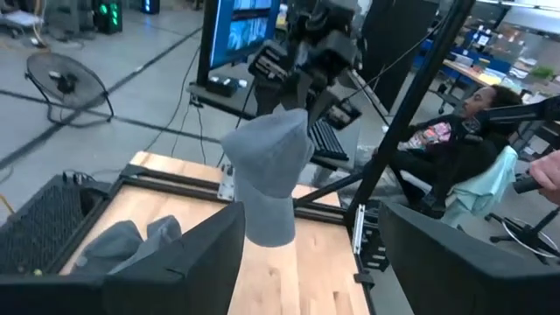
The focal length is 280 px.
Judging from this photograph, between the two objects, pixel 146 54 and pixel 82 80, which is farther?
pixel 146 54

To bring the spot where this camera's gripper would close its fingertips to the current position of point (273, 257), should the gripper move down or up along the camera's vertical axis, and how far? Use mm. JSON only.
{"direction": "down", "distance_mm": 249}

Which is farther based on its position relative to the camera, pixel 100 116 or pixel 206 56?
pixel 100 116

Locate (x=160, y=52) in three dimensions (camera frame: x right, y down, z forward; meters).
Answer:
(-1.942, -1.716, 4.496)

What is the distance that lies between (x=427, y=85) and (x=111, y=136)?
2.54m

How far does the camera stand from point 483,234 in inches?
103.16

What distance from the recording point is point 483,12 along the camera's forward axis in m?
4.80

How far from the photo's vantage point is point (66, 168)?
201.9cm

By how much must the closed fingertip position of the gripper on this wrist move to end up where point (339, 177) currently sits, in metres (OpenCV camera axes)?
(0.234, 0.053, 1.110)

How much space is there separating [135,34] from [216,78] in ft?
15.39

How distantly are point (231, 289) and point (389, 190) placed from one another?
5.501 feet

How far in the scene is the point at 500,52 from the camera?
4526mm

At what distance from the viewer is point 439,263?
0.07m

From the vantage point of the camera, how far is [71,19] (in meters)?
4.08

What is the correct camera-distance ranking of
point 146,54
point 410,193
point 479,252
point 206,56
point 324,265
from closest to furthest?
point 479,252
point 324,265
point 206,56
point 410,193
point 146,54

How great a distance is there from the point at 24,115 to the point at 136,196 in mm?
2385

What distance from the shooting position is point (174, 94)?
3455mm

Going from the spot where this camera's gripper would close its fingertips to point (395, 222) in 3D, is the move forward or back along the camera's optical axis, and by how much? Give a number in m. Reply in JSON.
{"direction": "back", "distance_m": 0.019}

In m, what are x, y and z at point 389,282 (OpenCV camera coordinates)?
(0.732, 0.828, 1.916)

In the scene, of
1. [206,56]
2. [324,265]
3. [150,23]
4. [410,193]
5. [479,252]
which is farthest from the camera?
[150,23]

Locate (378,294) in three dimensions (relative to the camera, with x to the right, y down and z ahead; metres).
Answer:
(0.618, 0.862, 1.811)

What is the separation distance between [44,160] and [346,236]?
222.2cm

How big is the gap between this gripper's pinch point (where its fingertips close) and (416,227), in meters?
0.04

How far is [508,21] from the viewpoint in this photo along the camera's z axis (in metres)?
4.54

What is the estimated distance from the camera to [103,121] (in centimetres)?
259.7

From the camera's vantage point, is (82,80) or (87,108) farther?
(87,108)

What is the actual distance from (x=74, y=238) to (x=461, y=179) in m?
1.71
